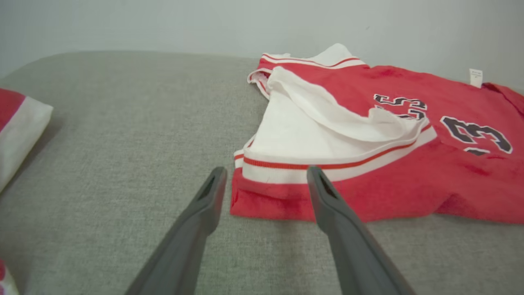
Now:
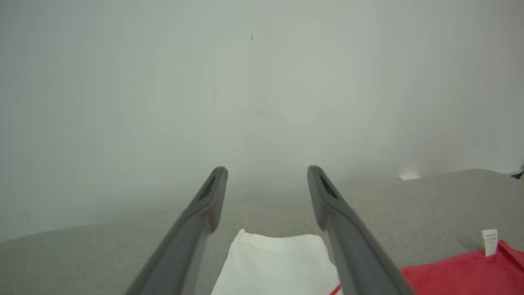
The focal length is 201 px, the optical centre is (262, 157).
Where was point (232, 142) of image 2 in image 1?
[276, 8]
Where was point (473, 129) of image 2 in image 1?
out of view
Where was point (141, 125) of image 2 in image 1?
out of view
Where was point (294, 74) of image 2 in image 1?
out of view
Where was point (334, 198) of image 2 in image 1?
on the gripper
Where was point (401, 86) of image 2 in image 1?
out of view
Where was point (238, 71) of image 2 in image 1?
out of view
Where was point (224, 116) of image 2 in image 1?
out of view
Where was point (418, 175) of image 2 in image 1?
hidden
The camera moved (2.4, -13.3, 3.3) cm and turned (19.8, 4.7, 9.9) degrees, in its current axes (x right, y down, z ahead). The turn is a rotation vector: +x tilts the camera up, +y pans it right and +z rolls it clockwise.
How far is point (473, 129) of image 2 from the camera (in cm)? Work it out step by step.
Match in image 1: out of view, so can't triangulate
Depth by eye ≈ 70.2 cm
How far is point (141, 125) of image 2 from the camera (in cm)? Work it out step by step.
Match in image 1: out of view, so can't triangulate
Depth by eye ≈ 45.6 cm
